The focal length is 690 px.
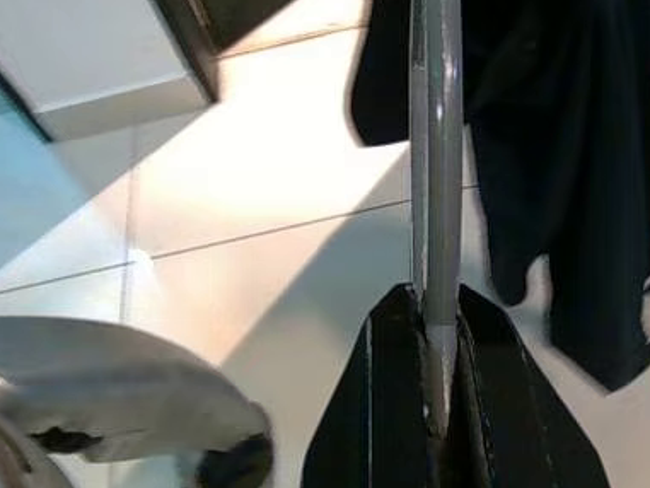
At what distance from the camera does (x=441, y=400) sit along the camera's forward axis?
0.079 metres

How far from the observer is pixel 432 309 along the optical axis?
8.4cm

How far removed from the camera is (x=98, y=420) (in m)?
0.465

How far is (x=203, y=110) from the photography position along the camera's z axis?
54.65 inches

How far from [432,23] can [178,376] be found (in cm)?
48.2

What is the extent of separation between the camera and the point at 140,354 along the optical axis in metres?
0.508

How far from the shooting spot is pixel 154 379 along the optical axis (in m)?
0.508

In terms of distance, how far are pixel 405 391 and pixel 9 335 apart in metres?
0.418

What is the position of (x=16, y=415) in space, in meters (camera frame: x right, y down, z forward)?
(-0.176, 0.098, 0.411)

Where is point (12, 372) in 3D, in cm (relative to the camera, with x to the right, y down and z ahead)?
(-18.0, 7.4, 41.6)

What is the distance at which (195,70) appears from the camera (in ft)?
4.324

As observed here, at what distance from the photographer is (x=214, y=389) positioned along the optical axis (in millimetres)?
582

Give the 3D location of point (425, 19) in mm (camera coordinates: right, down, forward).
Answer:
(13, -29, 87)

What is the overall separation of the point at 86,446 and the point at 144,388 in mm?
51

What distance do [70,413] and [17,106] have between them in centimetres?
110.1

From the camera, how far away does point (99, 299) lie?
118.4 cm
